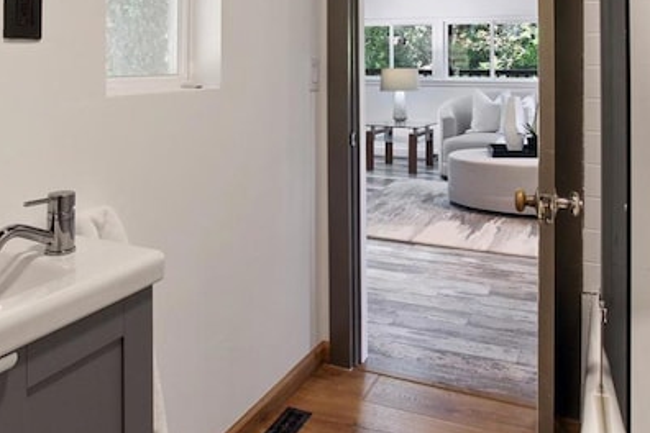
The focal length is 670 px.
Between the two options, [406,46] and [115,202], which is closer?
[115,202]

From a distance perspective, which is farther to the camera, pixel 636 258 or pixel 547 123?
pixel 636 258

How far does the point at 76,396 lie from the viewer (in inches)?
43.8

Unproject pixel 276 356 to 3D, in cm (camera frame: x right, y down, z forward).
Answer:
(-17, 51, 252)

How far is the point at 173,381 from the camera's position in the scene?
1942 mm

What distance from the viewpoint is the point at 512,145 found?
5.89 m

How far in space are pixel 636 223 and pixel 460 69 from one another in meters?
6.75

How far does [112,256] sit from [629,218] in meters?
1.02

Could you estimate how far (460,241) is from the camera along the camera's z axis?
476cm

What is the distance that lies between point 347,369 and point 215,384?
0.77m

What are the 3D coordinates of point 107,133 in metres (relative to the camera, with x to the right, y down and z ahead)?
(-0.52, -0.20, 1.62)

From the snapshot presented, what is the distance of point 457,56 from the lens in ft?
28.3

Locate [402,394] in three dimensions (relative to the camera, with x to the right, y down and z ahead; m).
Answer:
(0.30, 0.68, 2.60)

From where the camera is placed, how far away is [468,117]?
26.0ft

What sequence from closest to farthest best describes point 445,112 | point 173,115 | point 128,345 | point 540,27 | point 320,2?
point 128,345 → point 540,27 → point 173,115 → point 320,2 → point 445,112

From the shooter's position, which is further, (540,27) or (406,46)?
(406,46)

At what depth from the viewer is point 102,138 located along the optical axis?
1610mm

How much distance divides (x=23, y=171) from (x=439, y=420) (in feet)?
5.37

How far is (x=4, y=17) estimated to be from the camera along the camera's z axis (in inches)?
52.7

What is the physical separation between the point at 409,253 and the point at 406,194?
2086mm

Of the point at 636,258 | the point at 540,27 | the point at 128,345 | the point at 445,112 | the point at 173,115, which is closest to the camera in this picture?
the point at 128,345

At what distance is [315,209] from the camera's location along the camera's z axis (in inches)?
108

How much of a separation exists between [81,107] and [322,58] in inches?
50.7
